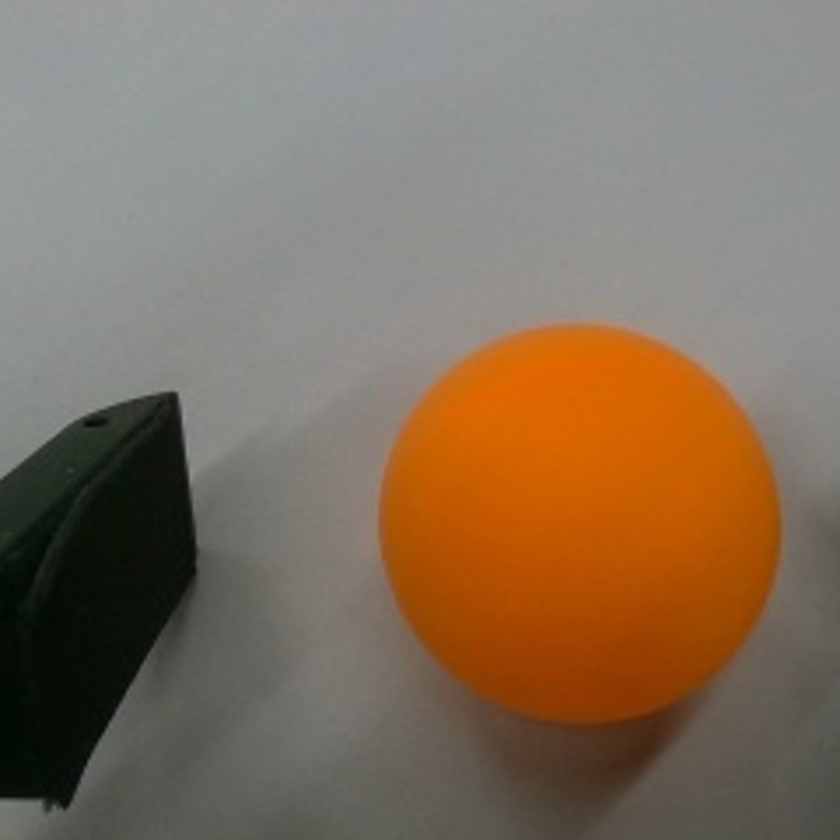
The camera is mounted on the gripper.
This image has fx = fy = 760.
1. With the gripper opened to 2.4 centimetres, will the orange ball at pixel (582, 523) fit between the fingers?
nope
